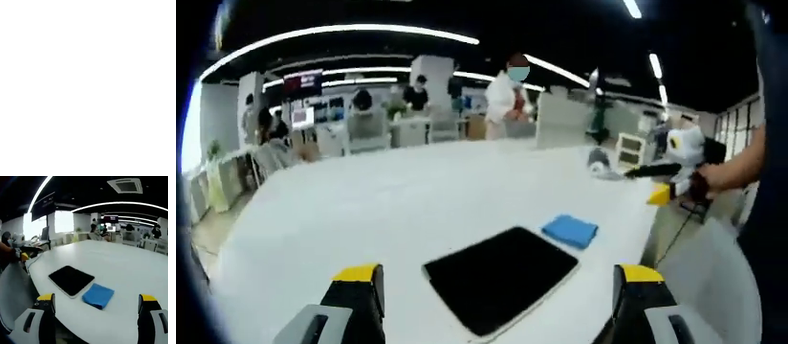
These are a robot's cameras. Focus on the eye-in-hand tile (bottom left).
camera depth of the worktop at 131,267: 0.417m
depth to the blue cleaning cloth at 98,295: 0.249m
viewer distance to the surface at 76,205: 4.113m
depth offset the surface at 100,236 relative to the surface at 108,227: -0.699m
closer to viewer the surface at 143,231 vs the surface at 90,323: the surface at 90,323
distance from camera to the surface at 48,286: 0.317m
